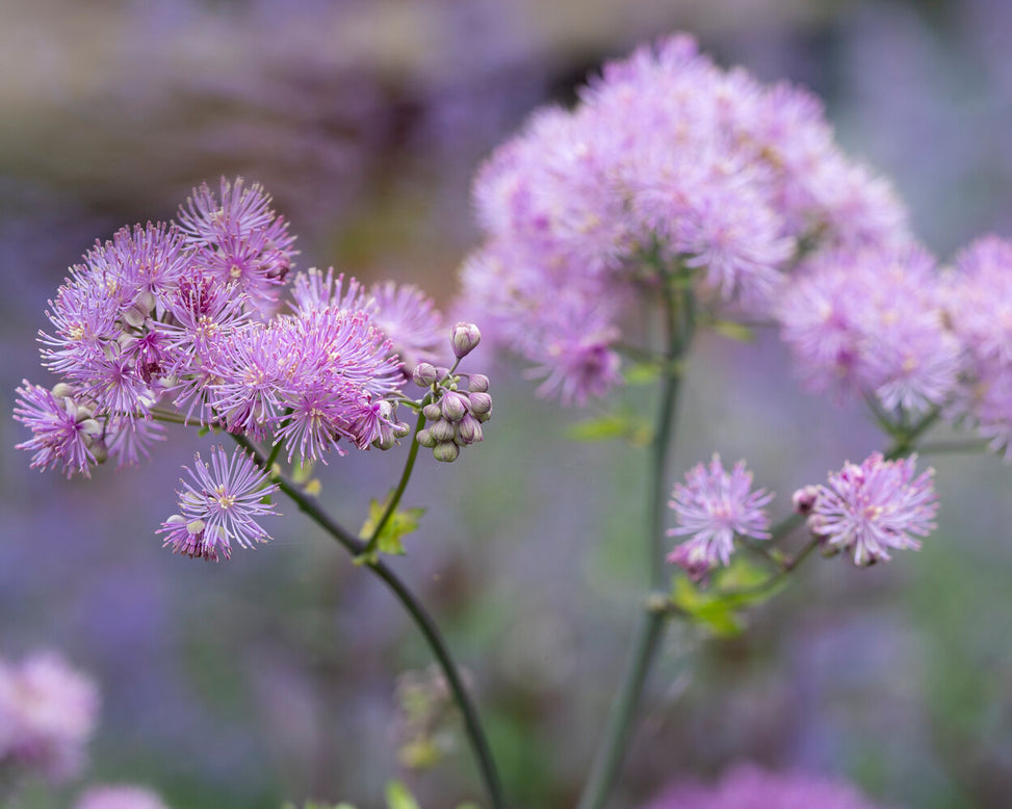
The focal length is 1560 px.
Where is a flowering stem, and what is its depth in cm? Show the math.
Location: (398, 489)
Edges: (368, 555), (424, 414)
Apparent span = √((424 − 368)² + (555 − 414)²) = 152 px
Physical span ≈ 2.3 cm
Distance = focal length × physical span / apparent span = 1560 × 2.3 / 152 = 23.6 cm
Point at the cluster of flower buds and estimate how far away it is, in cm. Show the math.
Location: (453, 401)
Edges: (446, 461), (464, 323)
Apparent span = √((464 − 446)² + (461 − 323)²) = 139 px
Physical span ≈ 1.9 cm
Distance = focal length × physical span / apparent span = 1560 × 1.9 / 139 = 21.3 cm
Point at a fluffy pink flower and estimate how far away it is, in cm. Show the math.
Location: (875, 507)
Edges: (808, 526), (934, 492)
Apparent span = √((934 − 808)² + (526 − 492)²) = 131 px
Physical span ≈ 2.0 cm
Distance = focal length × physical span / apparent span = 1560 × 2.0 / 131 = 23.8 cm
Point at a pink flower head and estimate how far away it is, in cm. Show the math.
Location: (239, 239)
Edges: (200, 186), (278, 296)
Apparent span = √((278 − 200)² + (296 − 186)²) = 135 px
Physical span ≈ 1.9 cm
Distance = focal length × physical span / apparent span = 1560 × 1.9 / 135 = 22.0 cm
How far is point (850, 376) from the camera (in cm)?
28.7
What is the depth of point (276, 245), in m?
0.23
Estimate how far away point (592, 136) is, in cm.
28.7
